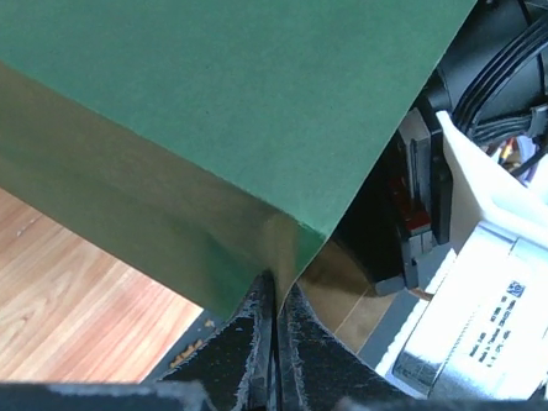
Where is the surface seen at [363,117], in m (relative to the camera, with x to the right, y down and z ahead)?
(0.019, -0.019, 0.114)

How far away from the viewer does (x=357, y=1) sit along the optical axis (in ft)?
0.395

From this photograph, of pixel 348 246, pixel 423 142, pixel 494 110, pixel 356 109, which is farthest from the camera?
pixel 348 246

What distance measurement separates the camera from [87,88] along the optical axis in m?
0.120

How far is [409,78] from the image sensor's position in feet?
0.383

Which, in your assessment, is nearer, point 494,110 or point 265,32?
point 265,32

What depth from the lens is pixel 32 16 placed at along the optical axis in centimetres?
12.6

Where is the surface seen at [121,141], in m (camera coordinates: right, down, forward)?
(-0.035, -0.015, 0.123)

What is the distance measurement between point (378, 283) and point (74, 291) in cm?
19.9

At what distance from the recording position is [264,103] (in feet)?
0.380

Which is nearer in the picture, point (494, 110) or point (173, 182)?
point (173, 182)

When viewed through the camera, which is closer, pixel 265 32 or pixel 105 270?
pixel 265 32

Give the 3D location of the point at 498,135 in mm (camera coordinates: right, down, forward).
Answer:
(71, -22, 168)

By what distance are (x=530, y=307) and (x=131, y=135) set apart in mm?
97

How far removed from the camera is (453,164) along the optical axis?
13.8cm

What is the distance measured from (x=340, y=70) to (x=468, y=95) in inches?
2.26

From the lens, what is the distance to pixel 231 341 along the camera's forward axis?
0.312ft

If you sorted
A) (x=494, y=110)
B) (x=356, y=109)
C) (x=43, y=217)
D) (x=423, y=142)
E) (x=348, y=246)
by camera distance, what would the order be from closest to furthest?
(x=356, y=109) → (x=423, y=142) → (x=494, y=110) → (x=348, y=246) → (x=43, y=217)

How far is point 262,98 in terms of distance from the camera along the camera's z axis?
116 mm

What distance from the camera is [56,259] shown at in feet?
1.035

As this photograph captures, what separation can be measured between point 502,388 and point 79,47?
0.122 meters

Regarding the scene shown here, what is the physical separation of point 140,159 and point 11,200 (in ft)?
0.705

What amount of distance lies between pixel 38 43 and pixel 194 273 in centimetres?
8.2
